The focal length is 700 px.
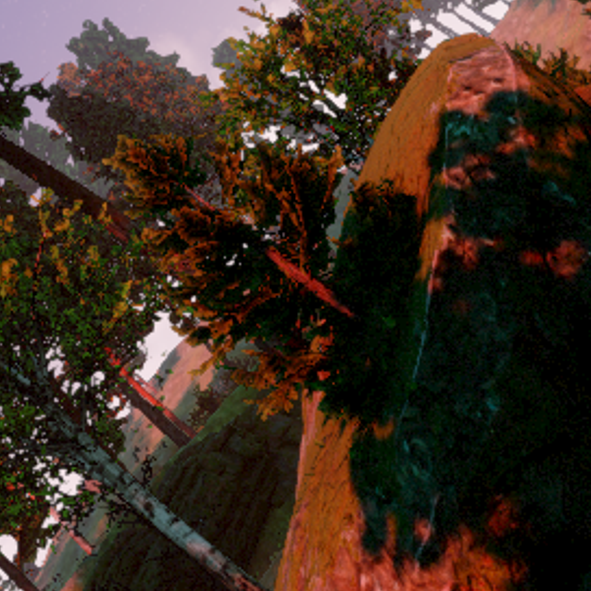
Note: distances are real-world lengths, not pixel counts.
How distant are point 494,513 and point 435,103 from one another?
166 inches

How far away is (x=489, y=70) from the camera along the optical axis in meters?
7.49

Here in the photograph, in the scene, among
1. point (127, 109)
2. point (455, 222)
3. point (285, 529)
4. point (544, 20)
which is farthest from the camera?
point (544, 20)

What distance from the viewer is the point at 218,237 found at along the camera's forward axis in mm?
7945

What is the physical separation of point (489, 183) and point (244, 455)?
33363 mm

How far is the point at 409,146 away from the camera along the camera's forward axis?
827 centimetres

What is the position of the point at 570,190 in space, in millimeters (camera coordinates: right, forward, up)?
(2636, 6713, 1070)

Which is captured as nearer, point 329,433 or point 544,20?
point 329,433

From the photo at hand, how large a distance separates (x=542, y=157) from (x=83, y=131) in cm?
5852

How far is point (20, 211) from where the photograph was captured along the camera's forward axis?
52.2 metres

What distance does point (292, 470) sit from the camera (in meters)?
40.1

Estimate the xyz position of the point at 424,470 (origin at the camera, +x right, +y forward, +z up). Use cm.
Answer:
(105, 623, -133)

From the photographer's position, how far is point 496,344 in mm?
6061

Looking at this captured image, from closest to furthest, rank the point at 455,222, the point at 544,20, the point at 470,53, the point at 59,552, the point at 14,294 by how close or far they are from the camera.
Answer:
the point at 455,222
the point at 470,53
the point at 14,294
the point at 544,20
the point at 59,552

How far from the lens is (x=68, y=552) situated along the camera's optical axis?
263 feet

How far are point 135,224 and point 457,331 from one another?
27.3 meters

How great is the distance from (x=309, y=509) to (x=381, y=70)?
26.1 meters

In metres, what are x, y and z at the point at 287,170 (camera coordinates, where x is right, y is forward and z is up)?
(-0.08, 7.46, 1.41)

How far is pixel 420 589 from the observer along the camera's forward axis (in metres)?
6.27

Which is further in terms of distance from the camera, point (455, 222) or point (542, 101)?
point (542, 101)

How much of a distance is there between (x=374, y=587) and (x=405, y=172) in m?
4.20

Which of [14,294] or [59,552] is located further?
[59,552]

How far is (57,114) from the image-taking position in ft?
199
